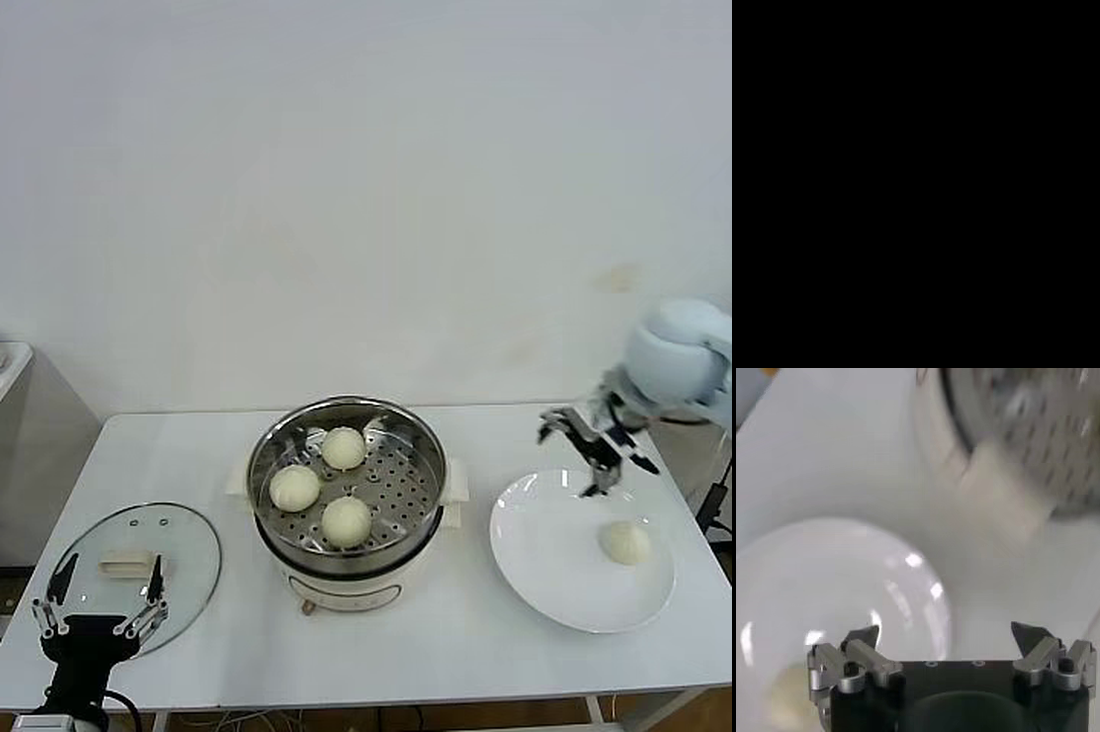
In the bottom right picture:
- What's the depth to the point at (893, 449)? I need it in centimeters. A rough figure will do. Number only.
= 43
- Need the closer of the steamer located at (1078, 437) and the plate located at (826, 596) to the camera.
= steamer
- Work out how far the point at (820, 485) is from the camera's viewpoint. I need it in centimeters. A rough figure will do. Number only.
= 42
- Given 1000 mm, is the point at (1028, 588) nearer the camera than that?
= yes
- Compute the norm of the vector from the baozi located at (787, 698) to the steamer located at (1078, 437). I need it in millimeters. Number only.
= 467
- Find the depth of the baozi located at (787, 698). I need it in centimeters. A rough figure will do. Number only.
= 42
